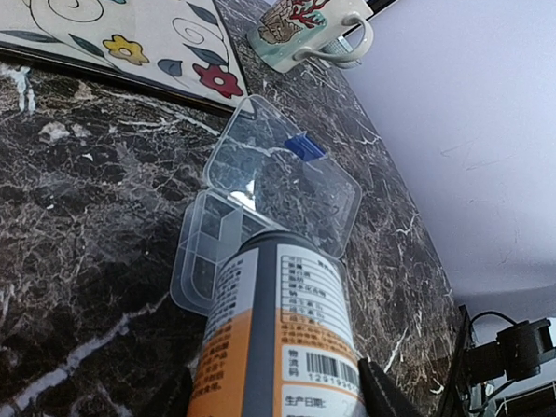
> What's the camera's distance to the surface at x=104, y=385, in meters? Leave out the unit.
0.098
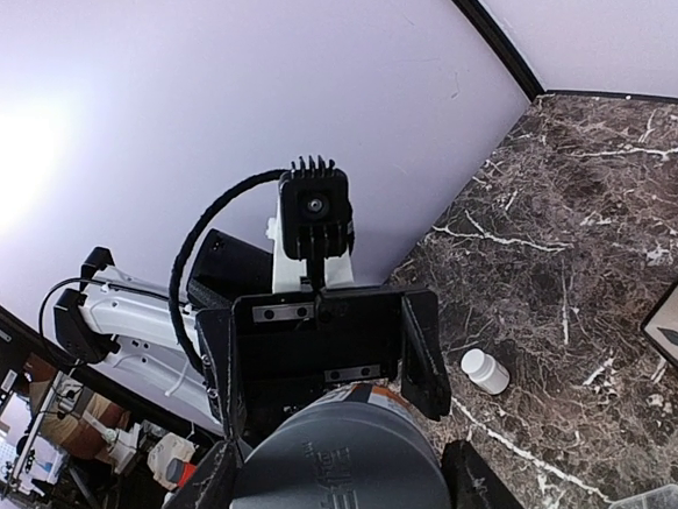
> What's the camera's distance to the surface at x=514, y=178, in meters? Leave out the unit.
0.599
